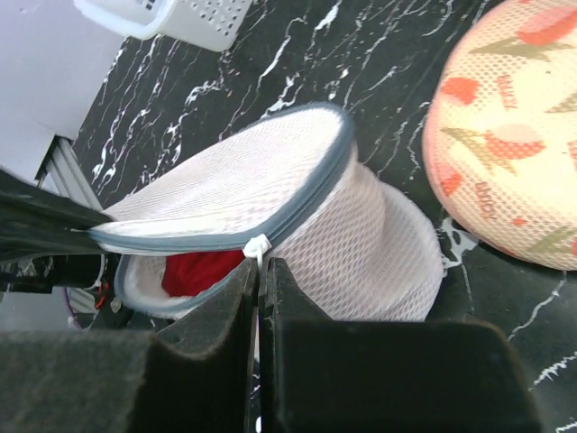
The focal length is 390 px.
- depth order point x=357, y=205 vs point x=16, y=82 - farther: point x=16, y=82
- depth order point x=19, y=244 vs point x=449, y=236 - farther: point x=449, y=236
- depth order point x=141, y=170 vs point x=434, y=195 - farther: point x=141, y=170
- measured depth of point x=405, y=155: 11.9 in
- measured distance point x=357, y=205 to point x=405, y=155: 6.1 in
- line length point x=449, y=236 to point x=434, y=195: 1.3 in
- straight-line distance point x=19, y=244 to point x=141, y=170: 14.5 in
